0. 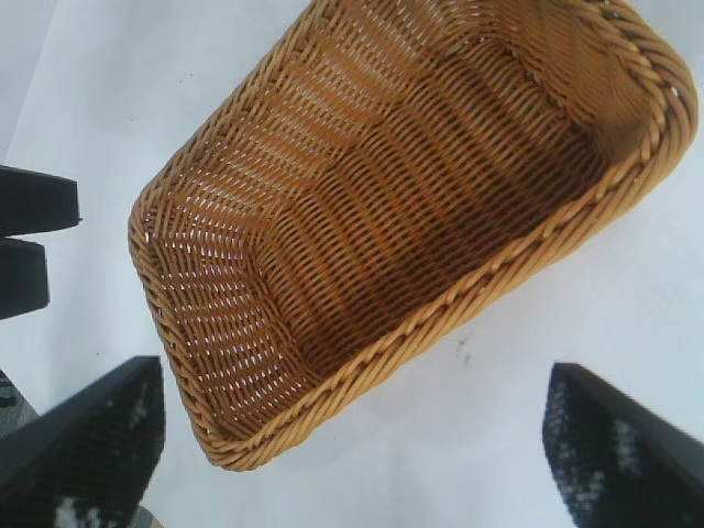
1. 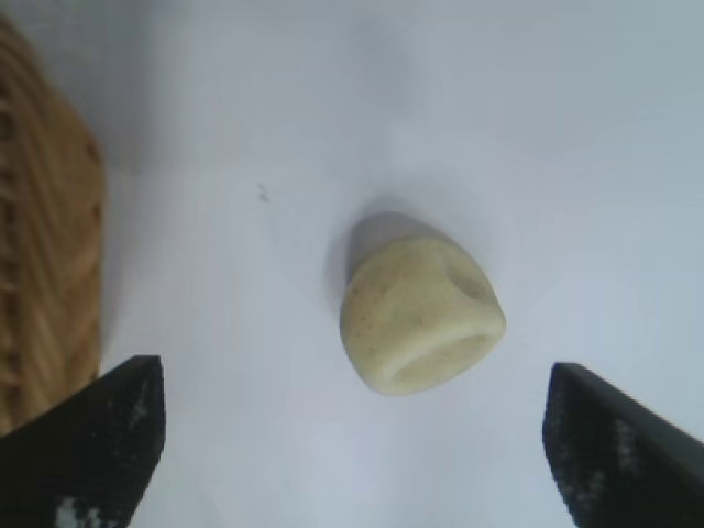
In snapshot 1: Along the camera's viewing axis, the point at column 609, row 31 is 20.8 cm out.
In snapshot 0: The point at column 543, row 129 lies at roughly 30.4 cm from the camera.
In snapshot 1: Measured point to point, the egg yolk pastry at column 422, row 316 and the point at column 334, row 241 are 5.1 cm apart.
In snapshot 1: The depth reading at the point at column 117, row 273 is 23.6 cm.
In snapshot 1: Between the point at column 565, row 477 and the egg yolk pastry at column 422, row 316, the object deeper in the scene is the egg yolk pastry at column 422, row 316.
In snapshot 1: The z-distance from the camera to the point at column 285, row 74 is 21.6 cm.
